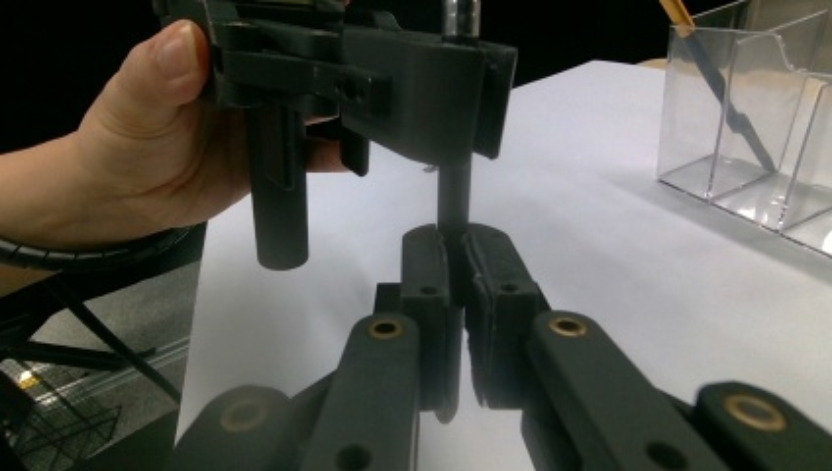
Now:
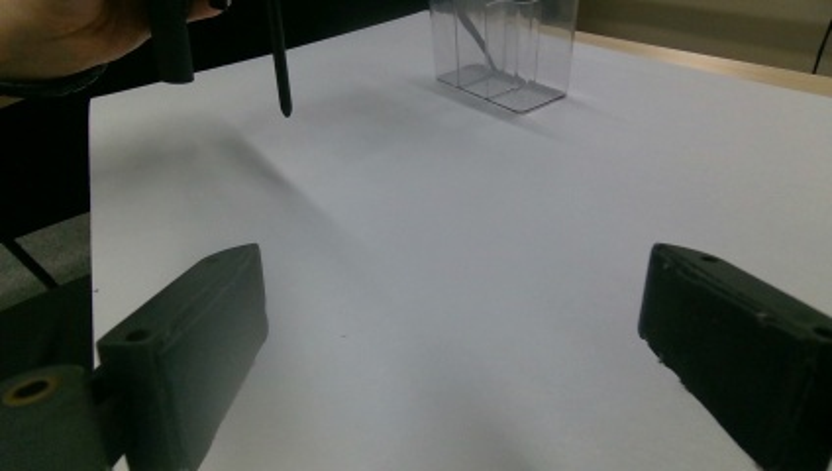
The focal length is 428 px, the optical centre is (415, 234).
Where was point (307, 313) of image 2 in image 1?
out of view
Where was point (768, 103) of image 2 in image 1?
out of view
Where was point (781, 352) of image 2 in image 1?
on the gripper
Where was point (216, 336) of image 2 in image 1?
on the gripper
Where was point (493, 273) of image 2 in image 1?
out of view
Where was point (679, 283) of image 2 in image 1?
on the gripper
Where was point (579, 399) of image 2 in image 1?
out of view
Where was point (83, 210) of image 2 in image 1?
hidden
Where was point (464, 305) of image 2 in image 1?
out of view
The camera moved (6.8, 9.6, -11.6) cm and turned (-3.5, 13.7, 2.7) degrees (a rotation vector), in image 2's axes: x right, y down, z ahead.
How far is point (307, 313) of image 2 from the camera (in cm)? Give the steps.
Match in image 1: out of view, so can't triangulate
Estimated depth ~ 21.0 cm
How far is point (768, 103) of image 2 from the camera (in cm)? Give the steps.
Match in image 1: out of view, so can't triangulate
Estimated depth ~ 32.0 cm
